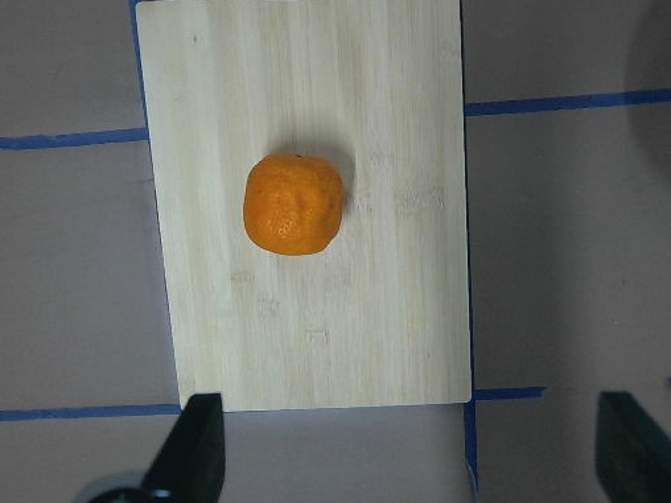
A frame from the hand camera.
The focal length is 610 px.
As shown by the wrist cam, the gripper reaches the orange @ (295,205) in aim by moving up.
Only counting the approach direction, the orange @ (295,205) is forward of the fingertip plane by 25 centimetres.
